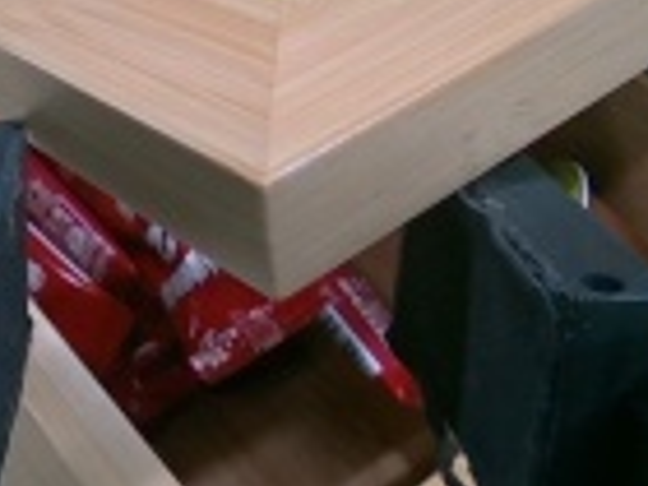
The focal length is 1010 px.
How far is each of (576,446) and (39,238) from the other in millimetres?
127

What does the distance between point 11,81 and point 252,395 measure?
0.494 feet

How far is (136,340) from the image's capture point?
0.593 feet

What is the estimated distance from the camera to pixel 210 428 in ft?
0.762

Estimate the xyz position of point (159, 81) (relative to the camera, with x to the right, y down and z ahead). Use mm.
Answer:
(-15, -14, 88)

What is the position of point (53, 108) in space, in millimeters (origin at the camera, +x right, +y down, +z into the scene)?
(-26, -13, 94)

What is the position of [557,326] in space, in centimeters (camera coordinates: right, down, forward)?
(1.6, 0.6, 7.5)

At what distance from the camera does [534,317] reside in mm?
78

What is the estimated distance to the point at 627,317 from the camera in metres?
0.075

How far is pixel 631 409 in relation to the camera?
0.257 ft

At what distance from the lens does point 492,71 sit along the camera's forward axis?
0.088 metres

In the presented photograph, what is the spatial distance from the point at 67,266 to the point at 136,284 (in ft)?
0.047

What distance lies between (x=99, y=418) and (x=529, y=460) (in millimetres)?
88

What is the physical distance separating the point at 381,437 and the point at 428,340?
0.476 feet

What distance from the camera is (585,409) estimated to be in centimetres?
7.8

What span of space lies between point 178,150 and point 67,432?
8.3 centimetres

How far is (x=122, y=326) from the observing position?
177 mm

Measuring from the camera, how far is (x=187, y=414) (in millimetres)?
233
